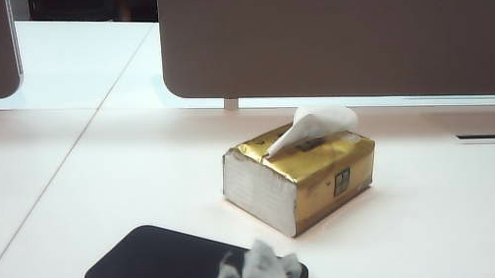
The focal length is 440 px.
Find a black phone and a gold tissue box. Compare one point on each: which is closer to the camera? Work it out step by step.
Black phone: pixel (160, 270), depth ≈ 34.9 cm
Gold tissue box: pixel (293, 189), depth ≈ 39.4 cm
Depths: 34.9 < 39.4
Closer: black phone
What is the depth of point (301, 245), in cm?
40.1
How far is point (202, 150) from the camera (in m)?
0.57
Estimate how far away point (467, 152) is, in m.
0.59
